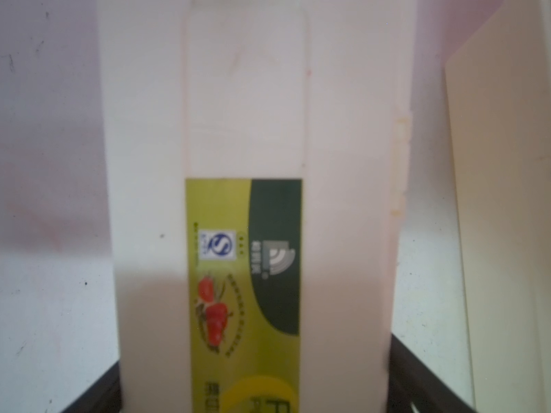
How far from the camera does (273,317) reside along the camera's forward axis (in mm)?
69

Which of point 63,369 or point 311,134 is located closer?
point 311,134

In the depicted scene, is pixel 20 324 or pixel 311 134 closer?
pixel 311 134

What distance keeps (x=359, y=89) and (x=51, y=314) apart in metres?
0.267

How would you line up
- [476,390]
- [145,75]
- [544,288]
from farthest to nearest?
[476,390] > [544,288] > [145,75]

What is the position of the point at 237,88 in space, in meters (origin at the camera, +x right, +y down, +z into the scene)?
(-0.011, -0.031, 0.066)

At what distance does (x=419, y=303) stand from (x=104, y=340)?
0.261 m

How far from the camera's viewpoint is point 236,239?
67mm

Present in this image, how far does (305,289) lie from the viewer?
7.0 centimetres

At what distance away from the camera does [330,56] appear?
67 millimetres

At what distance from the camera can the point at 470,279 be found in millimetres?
182

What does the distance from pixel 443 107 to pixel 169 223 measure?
23.7 cm

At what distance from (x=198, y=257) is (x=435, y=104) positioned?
23.1 cm

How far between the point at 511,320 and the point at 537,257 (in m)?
0.043

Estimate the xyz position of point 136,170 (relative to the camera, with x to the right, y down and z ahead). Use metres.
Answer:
(-0.040, -0.010, 0.066)

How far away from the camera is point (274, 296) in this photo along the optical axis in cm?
6.9

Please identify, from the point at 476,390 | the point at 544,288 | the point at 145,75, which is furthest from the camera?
the point at 476,390

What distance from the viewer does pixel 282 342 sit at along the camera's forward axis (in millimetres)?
71

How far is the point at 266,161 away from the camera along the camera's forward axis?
0.217ft

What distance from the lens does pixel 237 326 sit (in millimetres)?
69

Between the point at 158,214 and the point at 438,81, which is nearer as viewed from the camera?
the point at 158,214

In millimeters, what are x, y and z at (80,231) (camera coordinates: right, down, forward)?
(-165, 20, 192)
